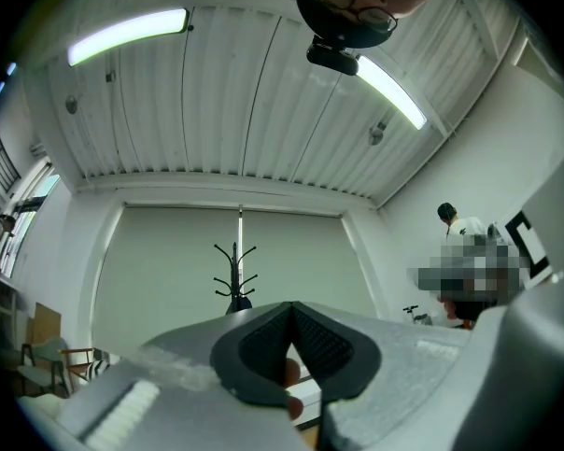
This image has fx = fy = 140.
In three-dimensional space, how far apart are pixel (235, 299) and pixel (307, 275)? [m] about 1.004 metres
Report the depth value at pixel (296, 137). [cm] about 148.0 centimetres
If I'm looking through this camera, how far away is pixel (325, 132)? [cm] about 144.1 centimetres
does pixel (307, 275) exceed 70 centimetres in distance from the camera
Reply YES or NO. YES
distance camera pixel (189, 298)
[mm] about 1111 millimetres
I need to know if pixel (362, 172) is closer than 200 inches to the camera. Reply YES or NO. YES
